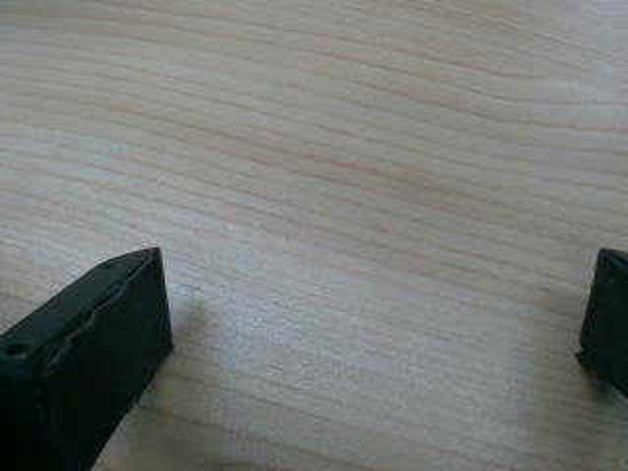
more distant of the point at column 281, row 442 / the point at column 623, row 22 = the point at column 623, row 22
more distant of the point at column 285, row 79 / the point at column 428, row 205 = the point at column 285, row 79
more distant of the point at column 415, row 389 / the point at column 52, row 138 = the point at column 52, row 138
